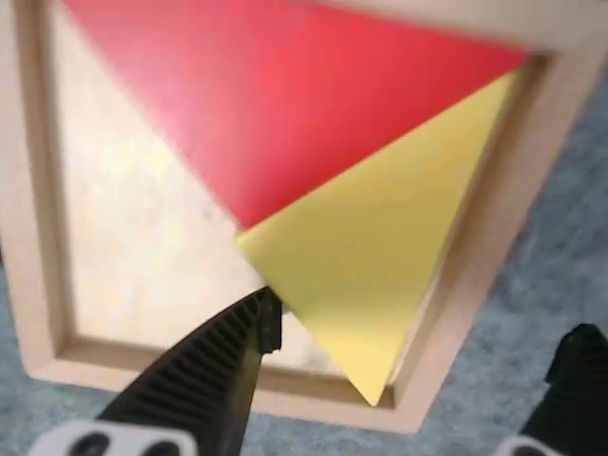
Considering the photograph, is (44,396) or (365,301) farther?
(44,396)

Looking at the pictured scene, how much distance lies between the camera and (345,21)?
0.261 feet

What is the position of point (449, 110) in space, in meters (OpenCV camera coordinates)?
(0.028, -0.024, 0.089)

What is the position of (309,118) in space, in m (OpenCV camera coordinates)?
(-0.001, -0.023, 0.088)

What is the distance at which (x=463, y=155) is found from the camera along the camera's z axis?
3.71 inches

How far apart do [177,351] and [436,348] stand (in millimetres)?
68

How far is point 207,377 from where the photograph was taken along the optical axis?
0.292 feet

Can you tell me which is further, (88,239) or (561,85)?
(88,239)

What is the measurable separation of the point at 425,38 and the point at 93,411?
0.495 feet

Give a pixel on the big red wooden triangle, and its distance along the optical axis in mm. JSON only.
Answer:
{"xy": [286, 105], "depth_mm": 87}

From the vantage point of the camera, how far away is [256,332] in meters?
0.11

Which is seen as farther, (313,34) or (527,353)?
(527,353)

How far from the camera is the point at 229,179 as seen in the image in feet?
0.31

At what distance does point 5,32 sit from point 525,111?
0.11 m

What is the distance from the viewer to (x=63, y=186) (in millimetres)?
104

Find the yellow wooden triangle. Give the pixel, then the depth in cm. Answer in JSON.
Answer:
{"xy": [380, 247], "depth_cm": 10.4}

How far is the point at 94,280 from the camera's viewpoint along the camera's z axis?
11.8 centimetres

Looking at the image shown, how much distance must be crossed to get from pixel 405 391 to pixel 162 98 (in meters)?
0.10

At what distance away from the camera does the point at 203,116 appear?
0.09 metres
